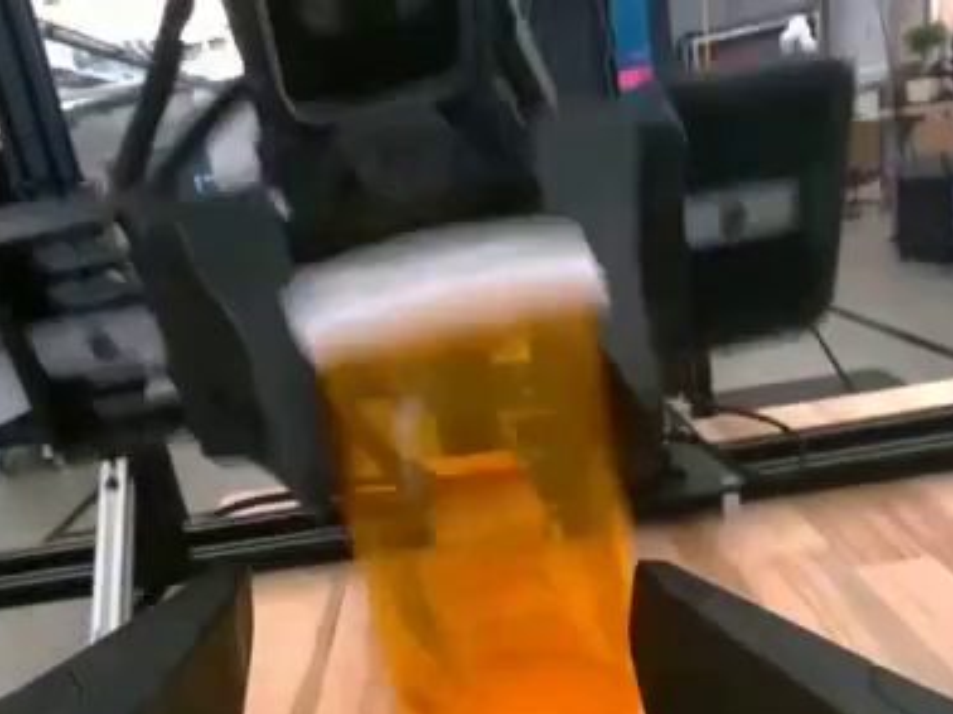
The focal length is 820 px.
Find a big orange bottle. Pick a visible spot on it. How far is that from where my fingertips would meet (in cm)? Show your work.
Where the fingertips would meet: pixel (444, 597), depth ≈ 10.9 cm
Big orange bottle: pixel (442, 319), depth ≈ 11.9 cm
Ahead = object depth - fingertip depth = 11.9 - 10.9 = 1.0 cm
Right of the fingertips ≈ 0.1 cm
Down from the fingertips ≈ -3.9 cm
Distance = sqrt(ahead^2 + right^2 + down^2) = sqrt(1.0^2 + 0.1^2 + (-3.9)^2) = 4.0 cm
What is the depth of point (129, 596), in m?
0.564
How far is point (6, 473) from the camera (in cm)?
400.5
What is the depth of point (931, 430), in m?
0.594
